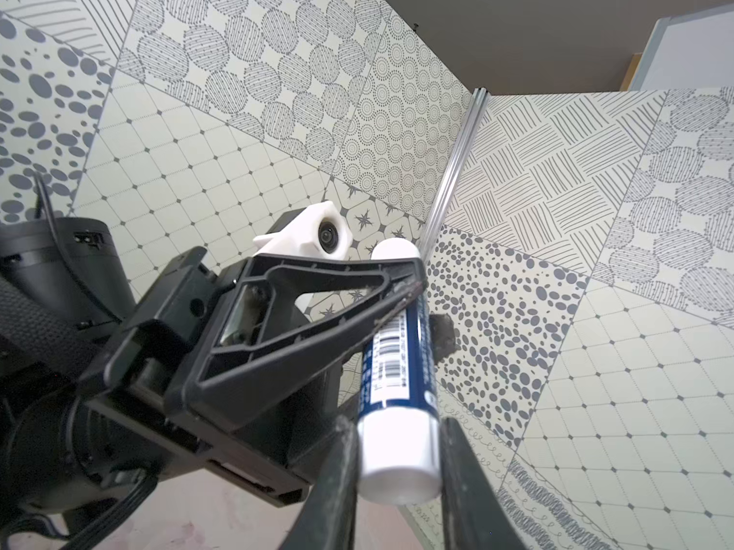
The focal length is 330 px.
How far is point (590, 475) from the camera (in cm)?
52.2
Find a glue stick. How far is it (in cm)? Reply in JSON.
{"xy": [397, 427], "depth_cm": 8.5}
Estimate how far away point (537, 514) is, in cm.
56.3
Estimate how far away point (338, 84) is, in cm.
62.4
